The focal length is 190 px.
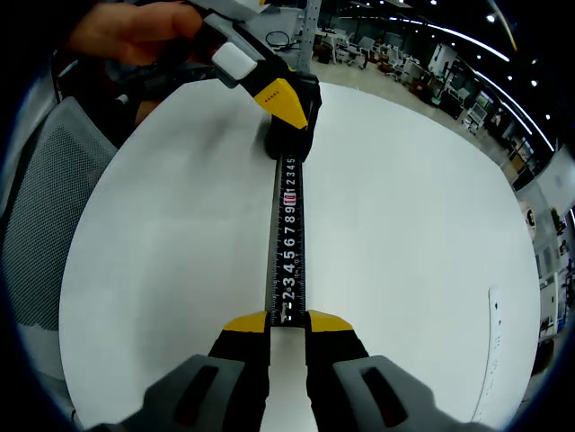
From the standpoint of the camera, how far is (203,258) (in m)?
0.138

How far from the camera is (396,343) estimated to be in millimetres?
118

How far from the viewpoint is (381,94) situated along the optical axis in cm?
232.0

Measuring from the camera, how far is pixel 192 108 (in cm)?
24.8

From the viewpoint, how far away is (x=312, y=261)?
148 mm

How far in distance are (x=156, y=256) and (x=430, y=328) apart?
0.261m

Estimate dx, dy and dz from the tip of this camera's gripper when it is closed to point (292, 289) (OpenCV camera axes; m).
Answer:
(-0.003, -0.017, -0.005)

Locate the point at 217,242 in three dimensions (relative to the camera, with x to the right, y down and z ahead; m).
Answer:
(-0.060, 0.017, 0.146)

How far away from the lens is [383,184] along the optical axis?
199mm

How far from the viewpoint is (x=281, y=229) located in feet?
0.460

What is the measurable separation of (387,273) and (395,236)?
41 mm

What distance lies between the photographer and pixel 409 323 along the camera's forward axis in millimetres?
127

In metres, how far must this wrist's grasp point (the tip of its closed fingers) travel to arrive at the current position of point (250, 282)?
0.040

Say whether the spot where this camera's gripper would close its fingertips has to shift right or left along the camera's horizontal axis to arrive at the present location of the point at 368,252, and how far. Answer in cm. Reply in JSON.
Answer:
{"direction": "right", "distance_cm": 6.4}

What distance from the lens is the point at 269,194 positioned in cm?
17.4

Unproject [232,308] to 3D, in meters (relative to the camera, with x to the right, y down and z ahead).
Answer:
(-0.043, 0.063, 0.124)

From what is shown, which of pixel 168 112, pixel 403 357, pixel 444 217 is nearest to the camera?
pixel 403 357

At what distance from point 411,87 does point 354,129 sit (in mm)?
4605

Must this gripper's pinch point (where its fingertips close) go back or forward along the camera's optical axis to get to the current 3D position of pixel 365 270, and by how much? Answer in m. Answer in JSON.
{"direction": "forward", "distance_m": 0.023}

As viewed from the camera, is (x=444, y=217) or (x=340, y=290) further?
(x=444, y=217)

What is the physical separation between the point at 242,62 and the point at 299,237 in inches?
5.45

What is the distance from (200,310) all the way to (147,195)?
0.134 metres

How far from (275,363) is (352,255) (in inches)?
4.18

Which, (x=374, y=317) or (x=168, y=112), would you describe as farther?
(x=168, y=112)

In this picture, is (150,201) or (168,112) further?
(168,112)

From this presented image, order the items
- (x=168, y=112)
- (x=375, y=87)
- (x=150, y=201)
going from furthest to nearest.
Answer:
(x=375, y=87), (x=168, y=112), (x=150, y=201)

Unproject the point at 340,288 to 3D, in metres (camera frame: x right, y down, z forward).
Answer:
(0.038, 0.052, 0.139)
